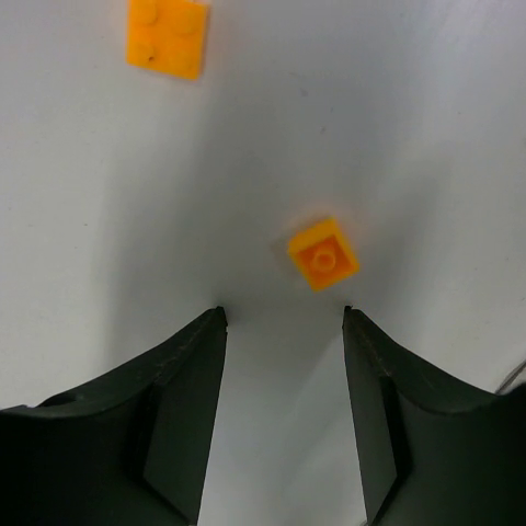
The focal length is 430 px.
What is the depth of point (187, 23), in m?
0.093
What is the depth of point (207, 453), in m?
0.121
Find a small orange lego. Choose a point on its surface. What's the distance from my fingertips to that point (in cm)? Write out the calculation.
Where the fingertips would meet: at (282, 317), depth ≈ 14.9 cm
Small orange lego: at (321, 252), depth ≈ 13.2 cm
Forward = object depth − fingertip depth = 13.2 − 14.9 = -1.7 cm
Right of the fingertips ≈ 1.3 cm
Down from the fingertips ≈ -2.2 cm
Straight-line distance = √(forward² + right² + down²) = √((-1.7)² + 1.3² + (-2.2)²) = 3.1 cm
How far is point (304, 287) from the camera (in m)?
0.145
